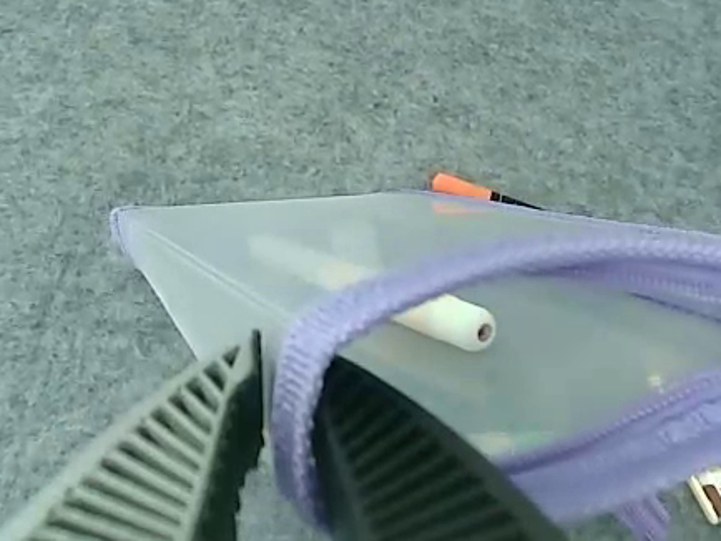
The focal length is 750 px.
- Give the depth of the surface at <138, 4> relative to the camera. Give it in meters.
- roughly 0.350 m
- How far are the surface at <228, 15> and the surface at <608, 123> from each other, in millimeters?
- roughly 196 mm
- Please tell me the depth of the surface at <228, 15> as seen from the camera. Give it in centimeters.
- roughly 35.9 cm
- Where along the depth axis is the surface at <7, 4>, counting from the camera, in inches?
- roughly 13.2 in
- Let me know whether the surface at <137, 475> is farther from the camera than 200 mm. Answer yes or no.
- no
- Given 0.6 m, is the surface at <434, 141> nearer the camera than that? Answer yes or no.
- yes
